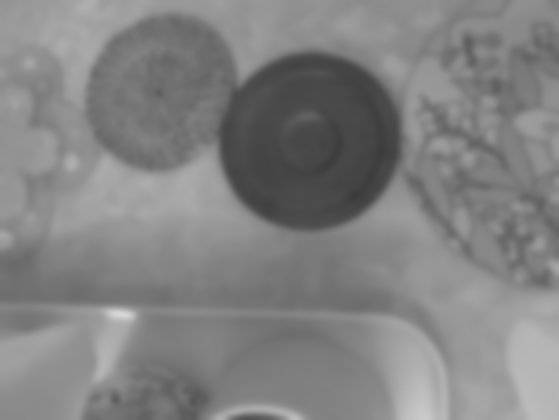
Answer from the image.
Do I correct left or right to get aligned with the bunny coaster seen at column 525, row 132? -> Measured against the claw, the bunny coaster seen at column 525, row 132 lies right.
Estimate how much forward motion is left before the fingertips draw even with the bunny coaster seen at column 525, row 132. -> For the fingertips to be even with the bunny coaster seen at column 525, row 132, the arm must advance 15.6 cm.
